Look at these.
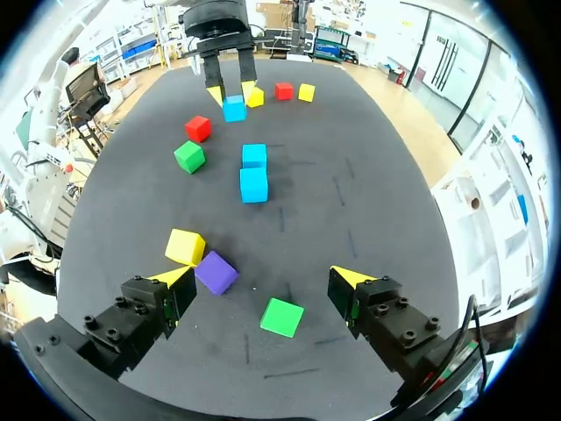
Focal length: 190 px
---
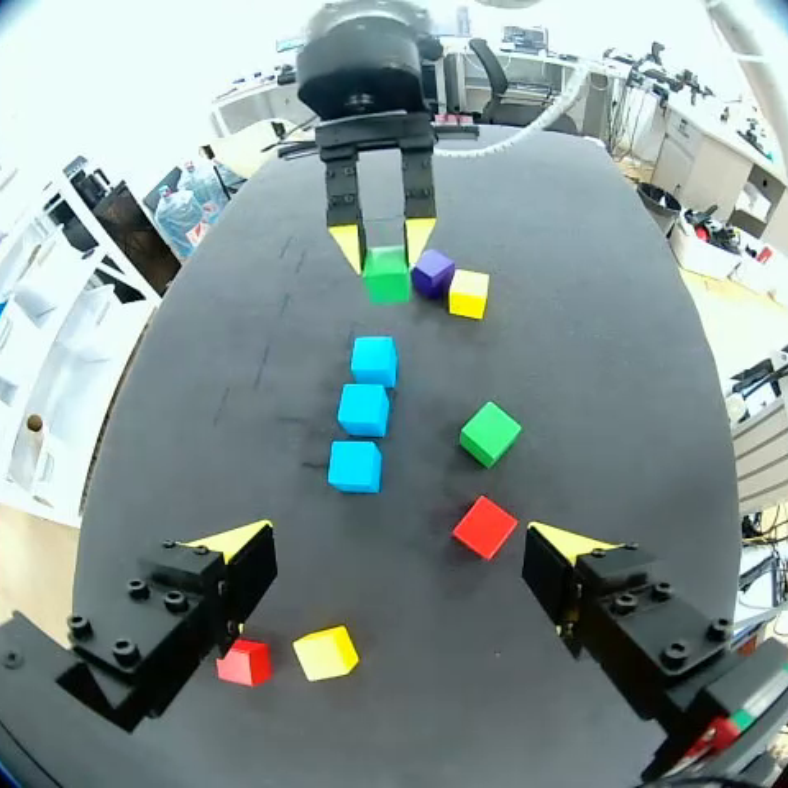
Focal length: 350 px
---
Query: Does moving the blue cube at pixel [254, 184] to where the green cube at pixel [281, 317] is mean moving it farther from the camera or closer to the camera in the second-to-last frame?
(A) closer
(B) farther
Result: A
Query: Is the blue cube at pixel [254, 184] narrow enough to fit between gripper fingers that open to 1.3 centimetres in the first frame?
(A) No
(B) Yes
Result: A
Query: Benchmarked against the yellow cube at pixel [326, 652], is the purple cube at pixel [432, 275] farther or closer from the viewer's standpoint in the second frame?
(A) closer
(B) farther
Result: B
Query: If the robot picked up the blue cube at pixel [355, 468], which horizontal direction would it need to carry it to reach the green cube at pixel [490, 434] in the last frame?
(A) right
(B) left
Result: A
